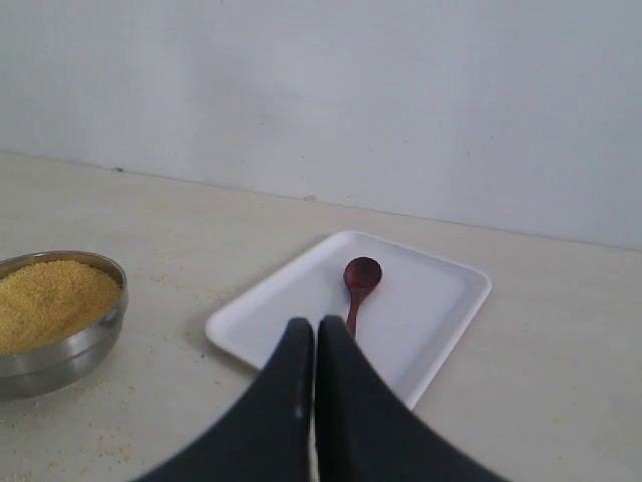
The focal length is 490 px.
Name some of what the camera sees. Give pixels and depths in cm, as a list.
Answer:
- plain pale wall [300, 100]: 65.9 cm
- white tray [442, 302]: 50.7 cm
- wooden spoon [360, 276]: 52.0 cm

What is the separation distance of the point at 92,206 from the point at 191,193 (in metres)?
0.134

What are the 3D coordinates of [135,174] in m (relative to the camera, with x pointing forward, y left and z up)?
(0.802, 0.295, 0.074)

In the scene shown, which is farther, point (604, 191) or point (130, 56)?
point (130, 56)

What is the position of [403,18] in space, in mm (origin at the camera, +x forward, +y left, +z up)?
(571, -97, 231)

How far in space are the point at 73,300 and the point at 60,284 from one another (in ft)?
0.072

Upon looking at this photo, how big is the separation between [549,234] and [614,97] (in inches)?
7.21

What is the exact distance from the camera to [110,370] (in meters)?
0.409

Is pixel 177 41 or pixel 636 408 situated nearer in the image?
pixel 636 408

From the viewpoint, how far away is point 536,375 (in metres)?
0.419

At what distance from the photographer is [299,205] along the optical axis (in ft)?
2.343

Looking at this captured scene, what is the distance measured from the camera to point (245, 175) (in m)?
0.741

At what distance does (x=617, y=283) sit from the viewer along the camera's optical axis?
1.815ft

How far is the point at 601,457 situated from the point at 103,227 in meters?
0.573

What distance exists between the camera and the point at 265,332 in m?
0.453

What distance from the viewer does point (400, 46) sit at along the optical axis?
587 mm

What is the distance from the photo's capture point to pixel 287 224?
0.657 metres

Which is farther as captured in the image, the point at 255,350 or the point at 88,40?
the point at 88,40
